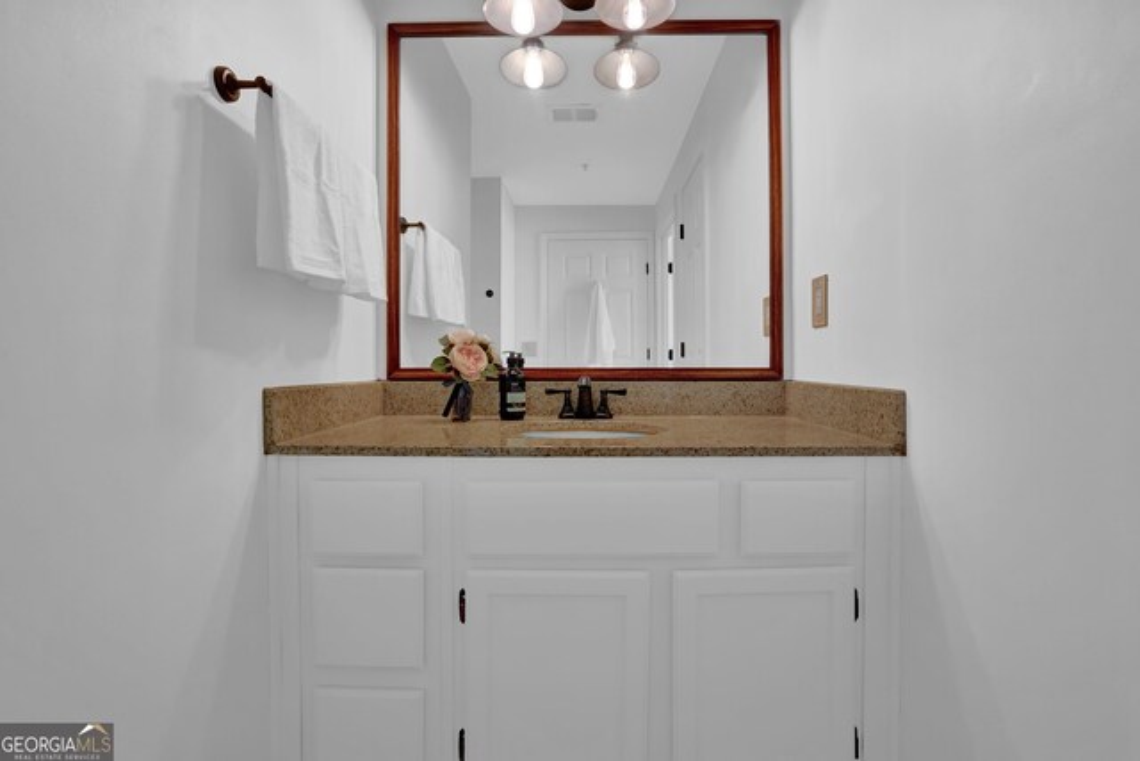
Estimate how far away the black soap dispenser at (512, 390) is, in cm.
172.0
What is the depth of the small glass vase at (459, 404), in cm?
167.3
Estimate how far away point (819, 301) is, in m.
1.593
